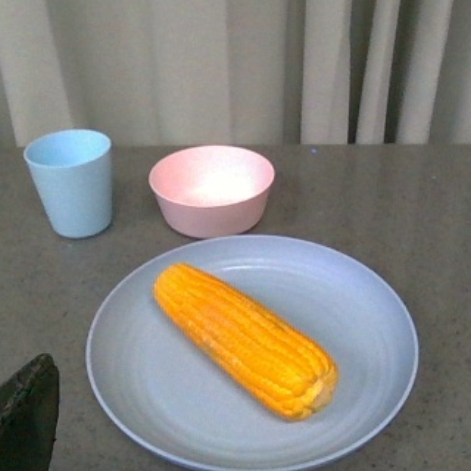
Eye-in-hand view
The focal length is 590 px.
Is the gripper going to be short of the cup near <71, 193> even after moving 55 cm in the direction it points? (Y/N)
N

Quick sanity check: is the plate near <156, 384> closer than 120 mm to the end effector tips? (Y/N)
N

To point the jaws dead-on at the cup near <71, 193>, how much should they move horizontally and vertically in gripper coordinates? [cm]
Left: 16.6 cm; down: 15.4 cm

